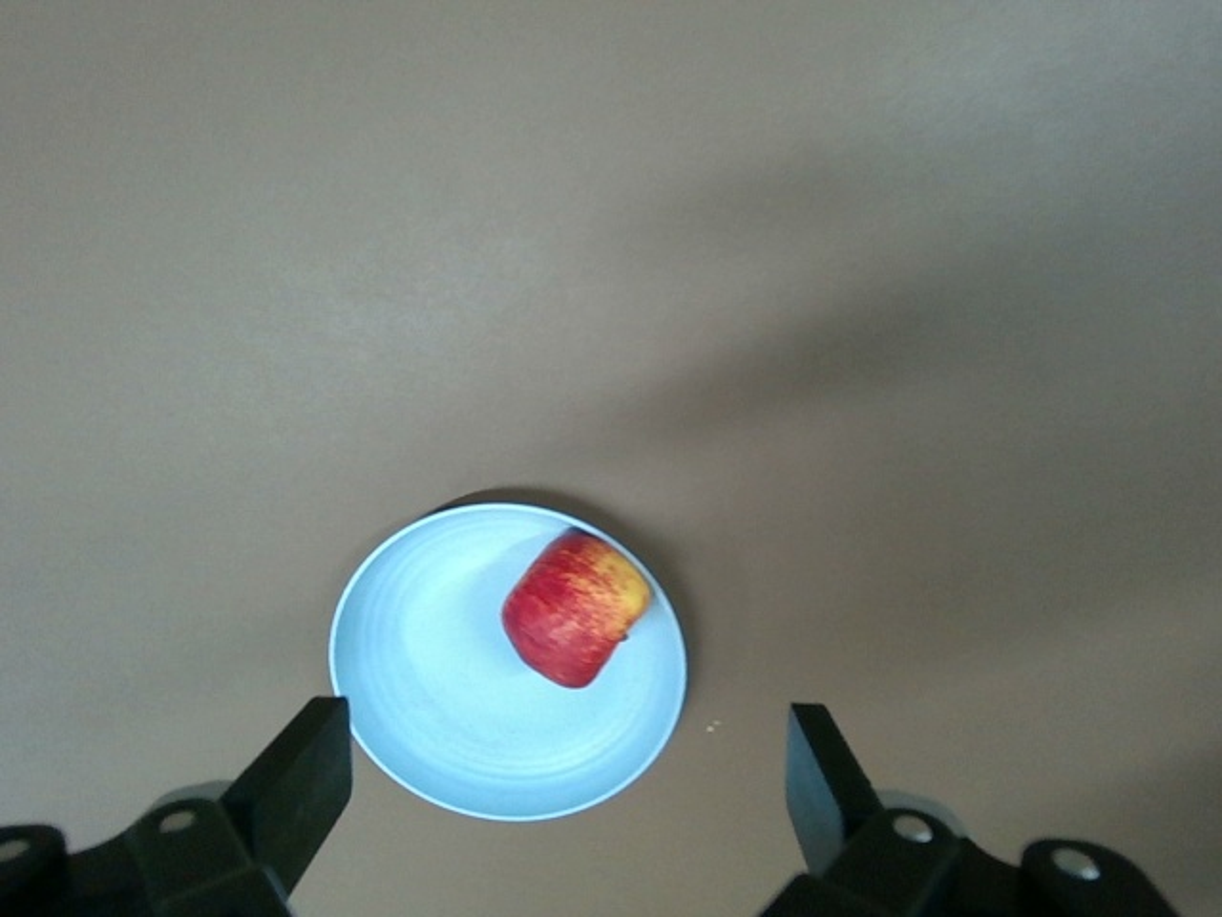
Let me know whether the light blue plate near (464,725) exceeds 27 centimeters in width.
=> nope
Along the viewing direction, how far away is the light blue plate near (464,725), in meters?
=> Approximately 0.439 meters.
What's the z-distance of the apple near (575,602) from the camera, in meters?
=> Somewhere near 0.349 meters.
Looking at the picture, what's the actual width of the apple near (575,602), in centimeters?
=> Best guess: 5.7 centimeters.
